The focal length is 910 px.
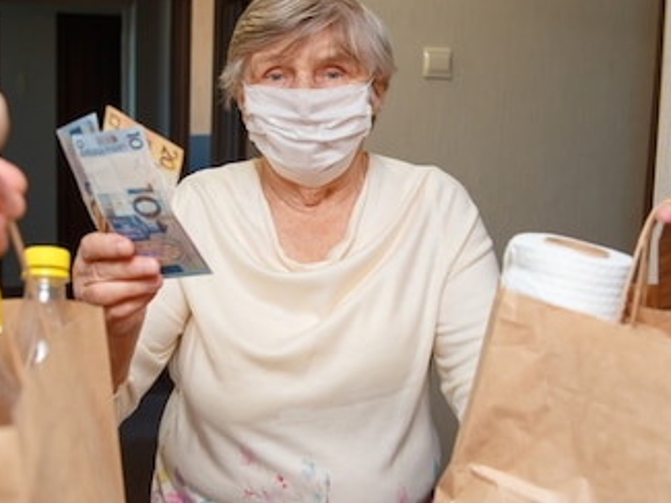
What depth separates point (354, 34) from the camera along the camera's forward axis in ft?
4.29

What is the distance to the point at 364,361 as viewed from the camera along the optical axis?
1.18 m

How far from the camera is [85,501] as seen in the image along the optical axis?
0.61m

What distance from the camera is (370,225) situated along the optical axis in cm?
126

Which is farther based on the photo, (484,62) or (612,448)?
(484,62)

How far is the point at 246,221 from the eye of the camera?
4.15 ft

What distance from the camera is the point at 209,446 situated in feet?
3.90

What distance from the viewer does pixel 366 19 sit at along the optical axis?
1.32 meters

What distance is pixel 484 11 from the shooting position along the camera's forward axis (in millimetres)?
2943

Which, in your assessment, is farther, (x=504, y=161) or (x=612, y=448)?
(x=504, y=161)

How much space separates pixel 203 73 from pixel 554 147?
2.97 metres

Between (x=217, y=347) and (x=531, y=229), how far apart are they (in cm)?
206

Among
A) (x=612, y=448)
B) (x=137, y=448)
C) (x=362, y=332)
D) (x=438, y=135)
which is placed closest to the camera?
(x=612, y=448)

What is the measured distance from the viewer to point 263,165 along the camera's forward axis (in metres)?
1.38

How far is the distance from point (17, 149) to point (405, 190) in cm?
703

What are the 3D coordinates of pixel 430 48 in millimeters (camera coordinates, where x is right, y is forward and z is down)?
(298, 2884, -642)

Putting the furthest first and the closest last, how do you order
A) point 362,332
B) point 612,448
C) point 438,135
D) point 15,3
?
1. point 15,3
2. point 438,135
3. point 362,332
4. point 612,448

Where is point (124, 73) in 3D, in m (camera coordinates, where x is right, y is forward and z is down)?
(-1.80, 7.69, -1.52)

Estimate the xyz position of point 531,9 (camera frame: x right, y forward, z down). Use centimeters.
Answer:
(64, 300, -79)

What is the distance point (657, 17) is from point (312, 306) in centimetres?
246

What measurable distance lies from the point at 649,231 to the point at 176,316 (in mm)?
670

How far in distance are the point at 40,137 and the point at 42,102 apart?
1.00ft

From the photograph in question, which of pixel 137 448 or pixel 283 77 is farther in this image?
pixel 137 448
